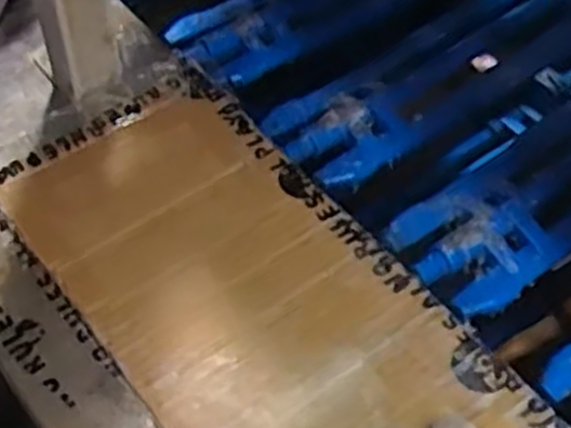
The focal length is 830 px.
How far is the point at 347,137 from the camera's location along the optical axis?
0.666m

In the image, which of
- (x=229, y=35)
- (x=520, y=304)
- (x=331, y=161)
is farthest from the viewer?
(x=520, y=304)

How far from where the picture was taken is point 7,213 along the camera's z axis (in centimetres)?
55.5

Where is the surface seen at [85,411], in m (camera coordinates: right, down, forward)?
(-0.117, 0.116, 0.477)

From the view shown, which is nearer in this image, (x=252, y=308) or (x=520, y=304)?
(x=252, y=308)

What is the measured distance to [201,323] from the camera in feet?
1.661

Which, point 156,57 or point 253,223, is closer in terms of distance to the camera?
point 253,223

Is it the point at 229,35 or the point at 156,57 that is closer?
the point at 156,57

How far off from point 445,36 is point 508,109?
230mm

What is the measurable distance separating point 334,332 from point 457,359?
0.073 metres

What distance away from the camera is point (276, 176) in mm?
581

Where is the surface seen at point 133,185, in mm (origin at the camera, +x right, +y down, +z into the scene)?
(-104, -20, 564)

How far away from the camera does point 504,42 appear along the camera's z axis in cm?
73.4

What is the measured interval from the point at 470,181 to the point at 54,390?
0.338 metres

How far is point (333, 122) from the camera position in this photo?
0.662 metres

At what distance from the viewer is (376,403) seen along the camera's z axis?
0.479 metres

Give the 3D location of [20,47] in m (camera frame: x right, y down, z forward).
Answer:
(-0.213, -0.134, 0.655)

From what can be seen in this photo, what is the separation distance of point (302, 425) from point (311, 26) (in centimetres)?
40.9

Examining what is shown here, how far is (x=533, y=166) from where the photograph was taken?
25.66 inches

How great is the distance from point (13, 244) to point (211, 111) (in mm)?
175

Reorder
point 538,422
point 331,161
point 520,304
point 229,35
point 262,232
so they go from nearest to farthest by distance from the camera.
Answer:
point 538,422 → point 262,232 → point 331,161 → point 229,35 → point 520,304

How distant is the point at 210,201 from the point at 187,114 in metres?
0.087

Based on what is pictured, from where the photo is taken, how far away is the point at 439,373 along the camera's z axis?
0.496 metres
